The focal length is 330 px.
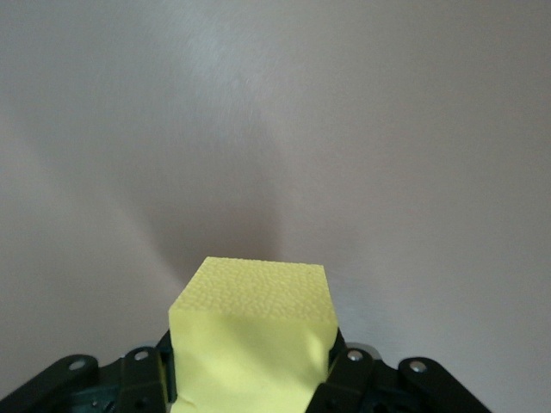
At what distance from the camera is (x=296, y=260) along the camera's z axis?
0.230 metres

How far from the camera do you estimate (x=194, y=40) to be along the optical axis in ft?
0.679

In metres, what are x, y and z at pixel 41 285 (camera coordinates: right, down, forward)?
(-0.157, 0.050, 0.220)

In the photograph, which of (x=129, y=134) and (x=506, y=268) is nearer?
(x=129, y=134)

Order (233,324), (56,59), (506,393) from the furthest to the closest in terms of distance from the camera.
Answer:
(506,393)
(56,59)
(233,324)

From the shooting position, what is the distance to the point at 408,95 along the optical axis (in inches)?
8.70

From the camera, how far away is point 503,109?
22.7 centimetres

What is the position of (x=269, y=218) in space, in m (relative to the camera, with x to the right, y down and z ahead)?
(-0.006, 0.006, 0.225)

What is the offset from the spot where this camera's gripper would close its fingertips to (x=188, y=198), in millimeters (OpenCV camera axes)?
(-49, -70, 55)

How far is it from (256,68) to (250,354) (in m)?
0.170

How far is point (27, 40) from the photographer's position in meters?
0.200

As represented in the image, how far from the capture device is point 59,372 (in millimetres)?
102

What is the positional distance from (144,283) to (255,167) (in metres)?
0.108

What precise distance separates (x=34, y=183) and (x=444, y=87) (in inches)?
10.83

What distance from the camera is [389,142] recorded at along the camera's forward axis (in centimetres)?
22.4

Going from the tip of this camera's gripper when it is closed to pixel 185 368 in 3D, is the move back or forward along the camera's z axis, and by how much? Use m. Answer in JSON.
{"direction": "back", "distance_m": 0.045}

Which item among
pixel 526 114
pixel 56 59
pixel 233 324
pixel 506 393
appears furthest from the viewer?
pixel 506 393

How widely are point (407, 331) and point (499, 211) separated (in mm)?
109

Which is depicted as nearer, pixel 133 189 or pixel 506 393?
pixel 133 189

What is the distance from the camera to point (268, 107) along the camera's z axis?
0.707 ft

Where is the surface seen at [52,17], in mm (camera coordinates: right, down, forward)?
(-136, -116, 200)

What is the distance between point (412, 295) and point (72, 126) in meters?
0.256

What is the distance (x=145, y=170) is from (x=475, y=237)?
23.3 centimetres

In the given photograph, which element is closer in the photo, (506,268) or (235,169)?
(235,169)

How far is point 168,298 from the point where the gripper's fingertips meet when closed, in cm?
9.0

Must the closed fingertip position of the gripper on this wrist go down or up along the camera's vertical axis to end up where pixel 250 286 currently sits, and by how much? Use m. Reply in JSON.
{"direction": "up", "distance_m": 0.031}

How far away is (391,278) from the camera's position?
0.777 feet
